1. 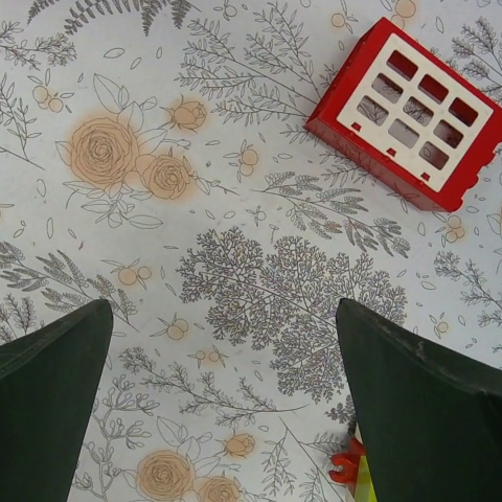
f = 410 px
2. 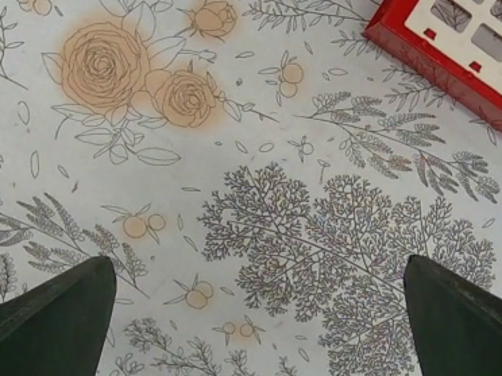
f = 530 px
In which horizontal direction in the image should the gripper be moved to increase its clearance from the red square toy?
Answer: Left.
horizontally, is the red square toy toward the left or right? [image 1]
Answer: Right.
